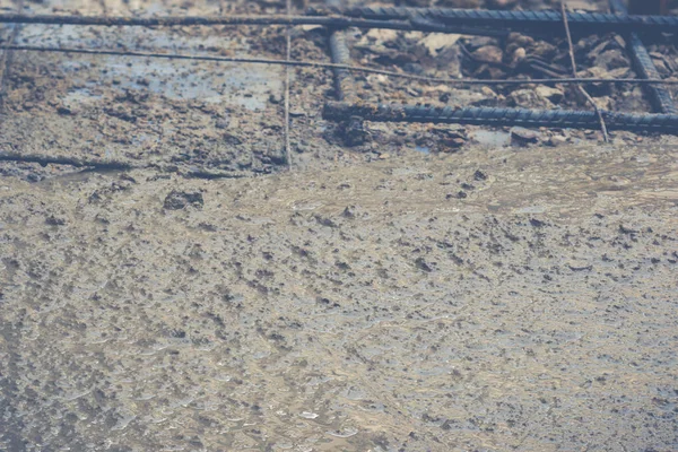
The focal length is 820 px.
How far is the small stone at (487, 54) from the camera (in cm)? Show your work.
Opposite edges: (472, 52), (502, 57)
Real size: about 21.3 cm
Size in pixels = sqrt((502 - 472)^2 + (57 - 52)^2) = 30 px
Distance from the camera = focal length * real size / size in pixels = 820 * 21.3 / 30 = 582.2 cm
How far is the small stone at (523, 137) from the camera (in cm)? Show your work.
Opposite edges: (510, 136), (540, 136)
Real size: about 18.0 cm
Size in pixels = 540 - 510 = 30 px
Distance from the camera = focal length * real size / size in pixels = 820 * 18.0 / 30 = 492.0 cm
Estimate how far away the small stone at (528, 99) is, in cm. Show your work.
Opposite edges: (508, 95), (554, 106)
Real size: about 29.6 cm
Size in pixels = sqrt((554 - 508)^2 + (106 - 95)^2) = 47 px
Distance from the camera = focal length * real size / size in pixels = 820 * 29.6 / 47 = 516.4 cm
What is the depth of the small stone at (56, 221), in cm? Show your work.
Opposite edges: (45, 218), (65, 224)
Real size: about 9.0 cm
Size in pixels = sqrt((65 - 45)^2 + (224 - 218)^2) = 21 px
Distance from the camera = focal length * real size / size in pixels = 820 * 9.0 / 21 = 351.4 cm
